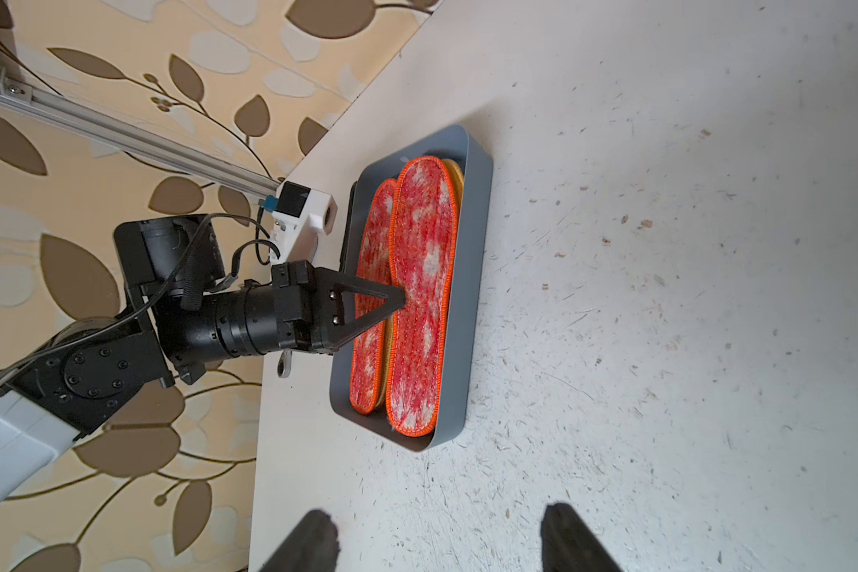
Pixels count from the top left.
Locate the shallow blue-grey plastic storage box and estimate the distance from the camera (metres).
(472,285), 0.317 m
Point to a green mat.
no green mat visible
